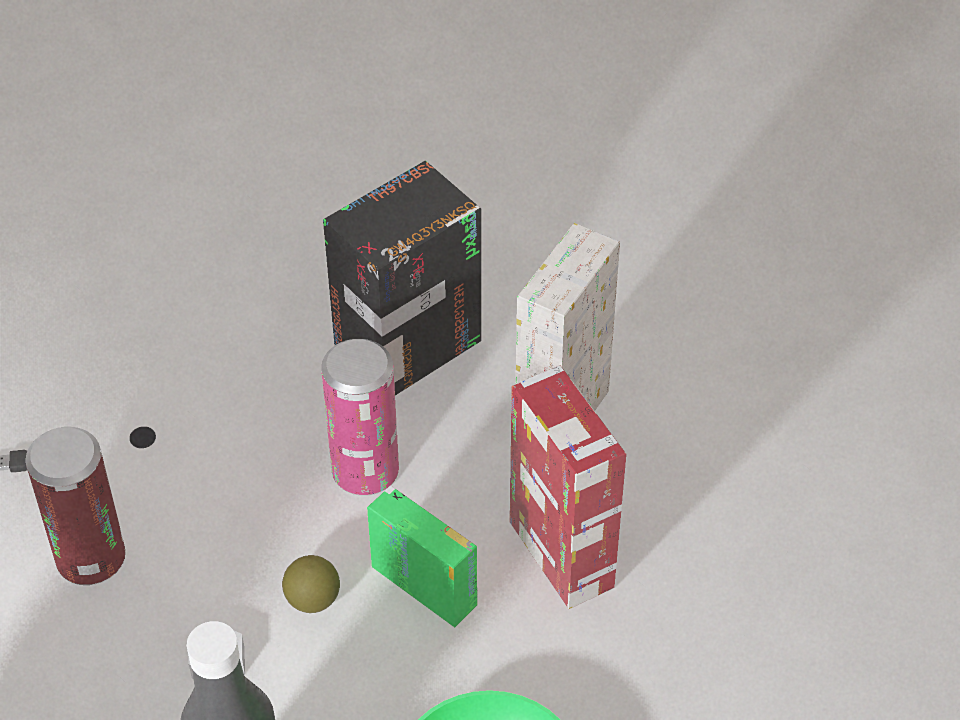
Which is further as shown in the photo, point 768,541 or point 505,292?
point 505,292

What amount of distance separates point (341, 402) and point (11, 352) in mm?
343

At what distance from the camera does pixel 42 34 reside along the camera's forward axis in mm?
1887

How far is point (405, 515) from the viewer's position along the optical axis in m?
1.43

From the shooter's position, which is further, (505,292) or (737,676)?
(505,292)

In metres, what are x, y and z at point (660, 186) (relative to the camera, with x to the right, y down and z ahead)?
(0.161, -0.155, 1.753)

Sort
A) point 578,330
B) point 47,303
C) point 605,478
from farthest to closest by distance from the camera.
point 47,303
point 578,330
point 605,478

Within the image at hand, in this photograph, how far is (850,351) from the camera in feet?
5.34

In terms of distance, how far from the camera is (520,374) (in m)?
1.50

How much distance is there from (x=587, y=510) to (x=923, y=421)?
351mm

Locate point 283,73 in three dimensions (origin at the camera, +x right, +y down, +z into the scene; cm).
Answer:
(-18.5, -26.9, 185.0)

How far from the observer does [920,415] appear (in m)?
1.59

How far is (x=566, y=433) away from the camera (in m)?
1.36

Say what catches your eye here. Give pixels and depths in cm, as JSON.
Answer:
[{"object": "can", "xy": [361, 416], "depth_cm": 145.5}, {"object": "box", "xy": [423, 556], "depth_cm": 141.9}]

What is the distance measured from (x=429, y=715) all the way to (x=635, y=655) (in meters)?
0.17

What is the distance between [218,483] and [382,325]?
180 millimetres

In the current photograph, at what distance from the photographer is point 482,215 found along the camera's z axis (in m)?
1.73

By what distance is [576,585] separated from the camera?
56.99 inches
